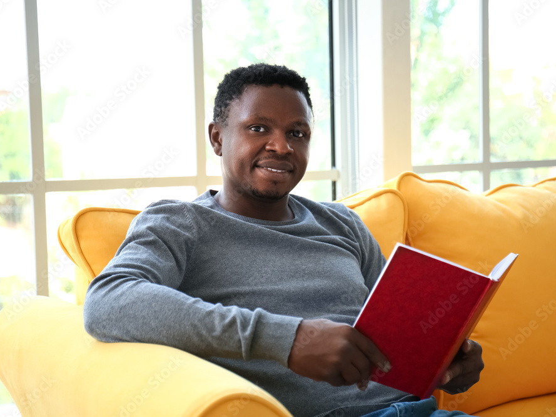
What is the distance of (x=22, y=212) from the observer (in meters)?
1.66

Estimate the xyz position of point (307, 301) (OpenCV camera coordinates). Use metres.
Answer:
(0.06, 0.19, 1.07)

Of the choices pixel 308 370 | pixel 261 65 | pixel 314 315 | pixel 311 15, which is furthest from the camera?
pixel 311 15

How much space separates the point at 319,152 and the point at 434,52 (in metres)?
0.63

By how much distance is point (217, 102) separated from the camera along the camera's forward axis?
4.23 ft

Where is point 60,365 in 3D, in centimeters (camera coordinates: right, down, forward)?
(-36, 26, 89)

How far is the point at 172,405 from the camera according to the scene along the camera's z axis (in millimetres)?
632

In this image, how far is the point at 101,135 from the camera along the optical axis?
68.5 inches

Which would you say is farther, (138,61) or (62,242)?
(138,61)

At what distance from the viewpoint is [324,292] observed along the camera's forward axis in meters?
1.09

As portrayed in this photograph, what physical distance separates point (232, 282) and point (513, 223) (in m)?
0.83

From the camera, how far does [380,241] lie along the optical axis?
1.40 m

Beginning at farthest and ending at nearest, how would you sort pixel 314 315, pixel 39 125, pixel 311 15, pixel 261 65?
1. pixel 311 15
2. pixel 39 125
3. pixel 261 65
4. pixel 314 315

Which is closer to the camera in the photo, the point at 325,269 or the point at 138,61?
the point at 325,269

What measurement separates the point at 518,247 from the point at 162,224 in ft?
3.09

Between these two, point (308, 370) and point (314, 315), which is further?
point (314, 315)

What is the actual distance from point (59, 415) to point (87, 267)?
1.04 feet

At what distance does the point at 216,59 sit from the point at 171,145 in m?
0.34

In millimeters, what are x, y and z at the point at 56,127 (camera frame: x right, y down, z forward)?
(-698, -256, 1685)

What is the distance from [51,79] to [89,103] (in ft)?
0.43

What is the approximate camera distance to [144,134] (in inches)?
70.8

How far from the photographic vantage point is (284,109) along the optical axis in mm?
1178

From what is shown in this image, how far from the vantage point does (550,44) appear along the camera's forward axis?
2.42 metres
